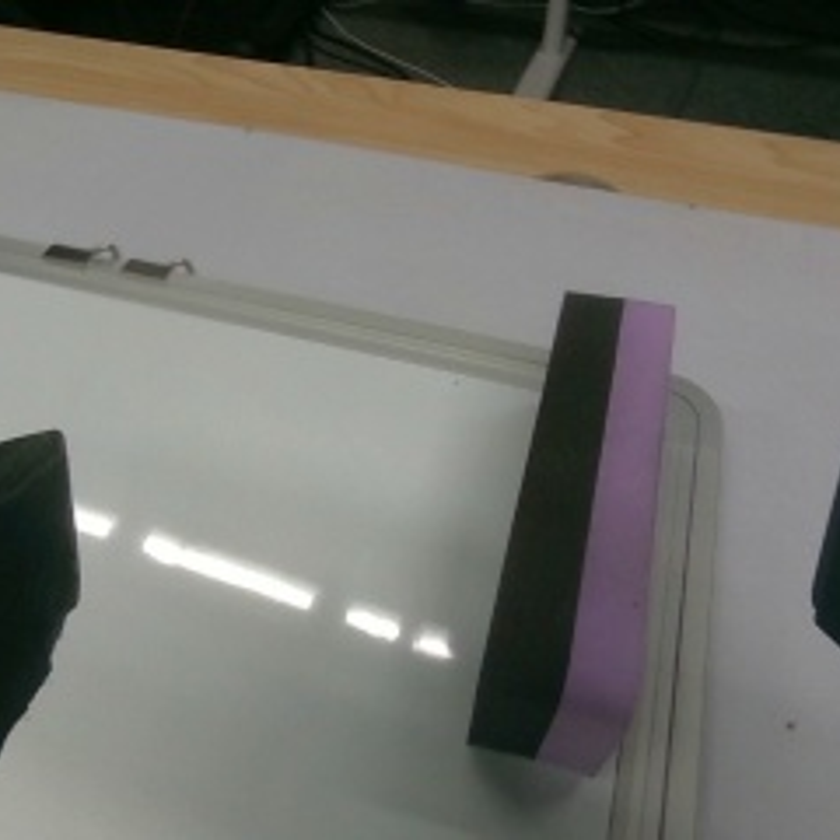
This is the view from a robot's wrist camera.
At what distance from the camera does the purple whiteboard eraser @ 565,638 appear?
14.4 centimeters
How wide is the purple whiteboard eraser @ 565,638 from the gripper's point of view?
2.8 centimeters
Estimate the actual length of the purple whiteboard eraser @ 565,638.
11.3 centimeters
